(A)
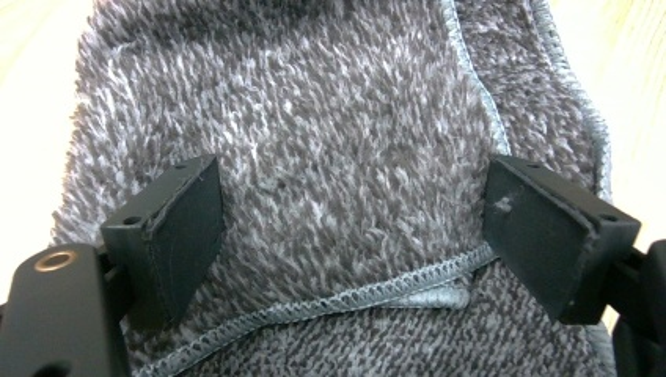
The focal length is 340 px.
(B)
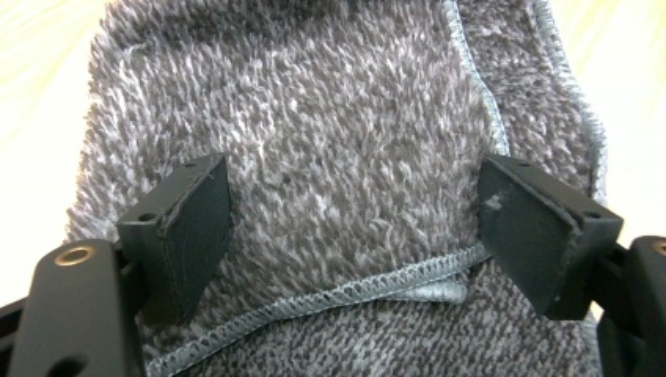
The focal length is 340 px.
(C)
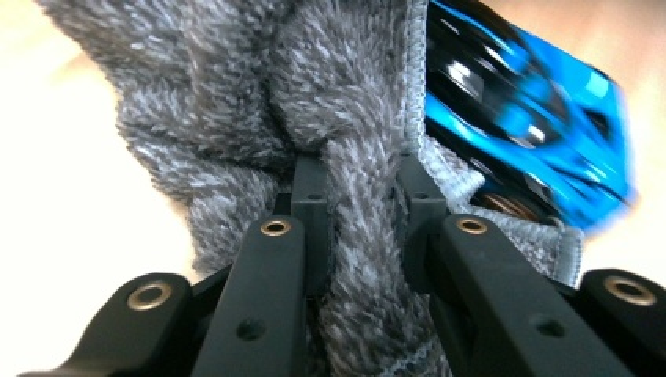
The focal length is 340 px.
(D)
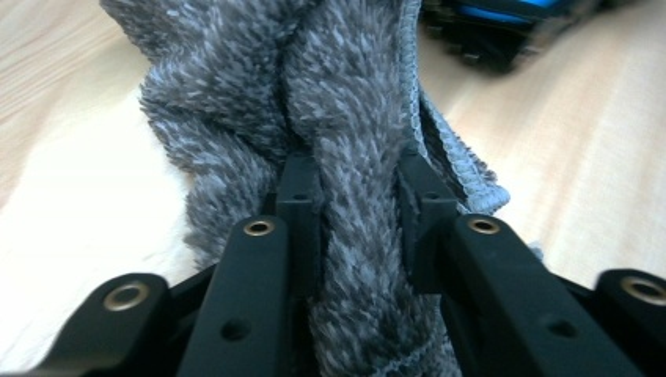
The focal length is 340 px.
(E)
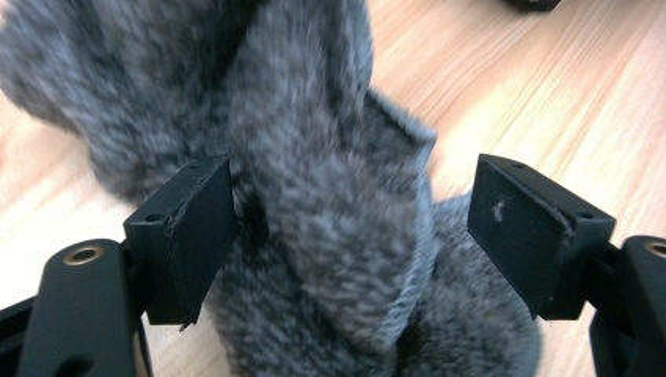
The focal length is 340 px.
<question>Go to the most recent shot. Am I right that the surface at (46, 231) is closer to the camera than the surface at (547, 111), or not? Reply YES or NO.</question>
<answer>YES.</answer>
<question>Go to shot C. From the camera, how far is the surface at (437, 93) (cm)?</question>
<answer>13.7cm.</answer>
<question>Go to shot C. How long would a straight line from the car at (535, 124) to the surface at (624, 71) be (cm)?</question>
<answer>8.6cm.</answer>
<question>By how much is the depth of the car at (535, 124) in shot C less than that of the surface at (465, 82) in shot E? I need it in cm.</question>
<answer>2.3cm.</answer>
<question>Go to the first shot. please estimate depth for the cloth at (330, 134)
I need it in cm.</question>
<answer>10.4cm.</answer>
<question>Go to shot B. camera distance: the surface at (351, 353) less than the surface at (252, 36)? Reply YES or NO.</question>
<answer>YES.</answer>
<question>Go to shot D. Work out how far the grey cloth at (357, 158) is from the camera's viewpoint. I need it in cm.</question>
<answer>8.6cm.</answer>
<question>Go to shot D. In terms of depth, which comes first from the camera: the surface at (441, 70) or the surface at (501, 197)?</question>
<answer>The surface at (501, 197).</answer>
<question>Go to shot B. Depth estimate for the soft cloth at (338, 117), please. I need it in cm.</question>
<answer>11.5cm.</answer>
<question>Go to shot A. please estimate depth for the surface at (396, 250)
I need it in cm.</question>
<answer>9.6cm.</answer>
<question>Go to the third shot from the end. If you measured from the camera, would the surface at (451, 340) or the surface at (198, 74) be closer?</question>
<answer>The surface at (451, 340).</answer>
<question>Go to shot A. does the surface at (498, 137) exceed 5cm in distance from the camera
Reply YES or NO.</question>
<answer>YES.</answer>
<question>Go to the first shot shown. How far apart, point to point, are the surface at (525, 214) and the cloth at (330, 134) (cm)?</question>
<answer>5.7cm.</answer>
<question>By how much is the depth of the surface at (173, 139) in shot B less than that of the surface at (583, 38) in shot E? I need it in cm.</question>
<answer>6.6cm.</answer>
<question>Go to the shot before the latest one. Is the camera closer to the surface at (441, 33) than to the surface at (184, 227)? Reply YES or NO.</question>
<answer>NO.</answer>
